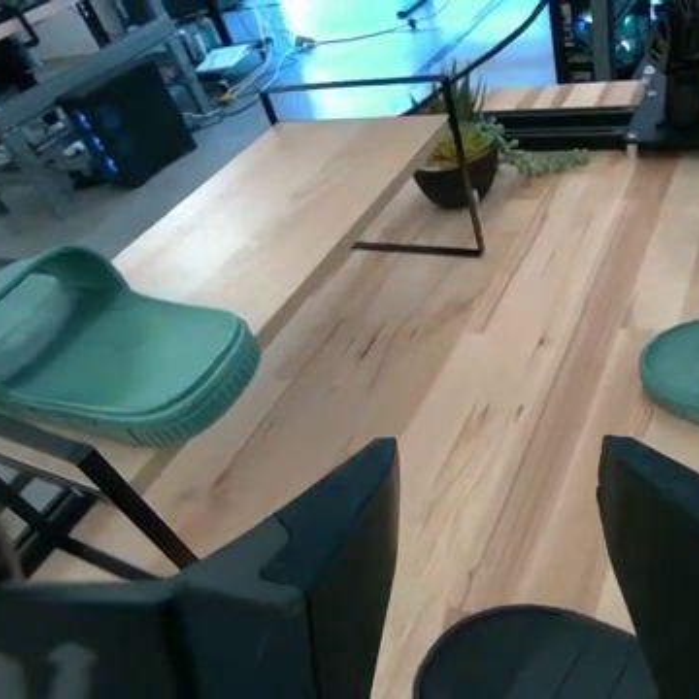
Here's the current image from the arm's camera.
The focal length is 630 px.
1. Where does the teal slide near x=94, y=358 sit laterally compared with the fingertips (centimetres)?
20.7 to the left
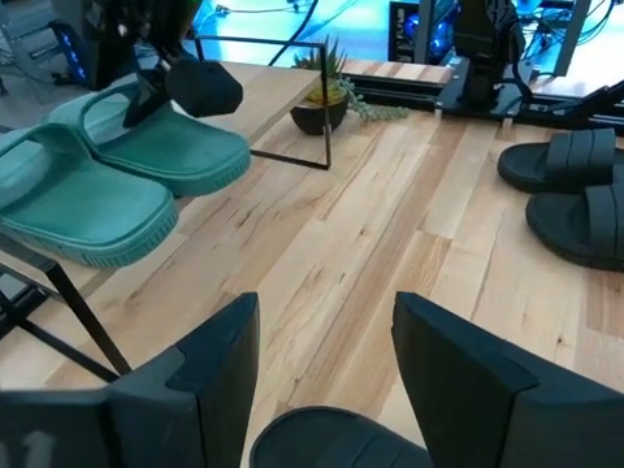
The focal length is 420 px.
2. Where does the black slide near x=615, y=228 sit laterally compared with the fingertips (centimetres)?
31.5 to the right
